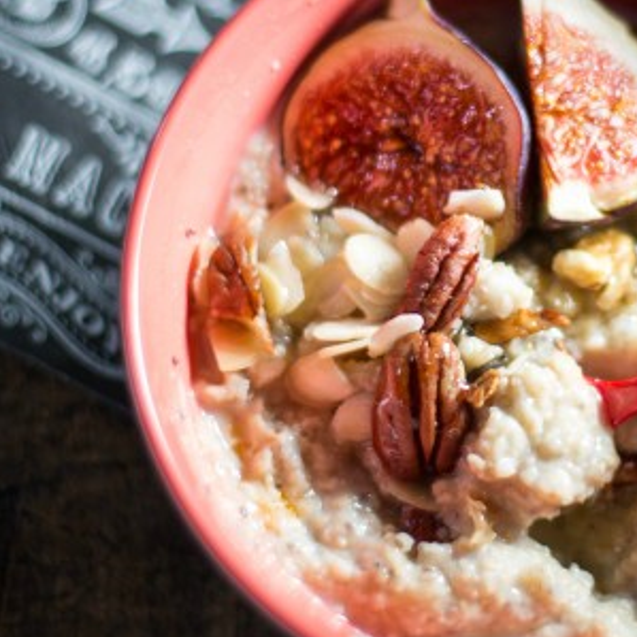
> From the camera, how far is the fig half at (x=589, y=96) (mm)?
Roughly 412 millimetres.
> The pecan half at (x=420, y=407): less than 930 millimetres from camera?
Yes.
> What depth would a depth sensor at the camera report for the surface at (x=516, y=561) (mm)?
Roughly 388 millimetres.
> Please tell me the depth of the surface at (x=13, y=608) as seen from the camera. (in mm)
Roughly 434 millimetres.
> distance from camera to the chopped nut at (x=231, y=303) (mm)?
Roughly 396 millimetres.
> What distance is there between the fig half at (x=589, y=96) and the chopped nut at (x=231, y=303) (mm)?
Roughly 70 millimetres.
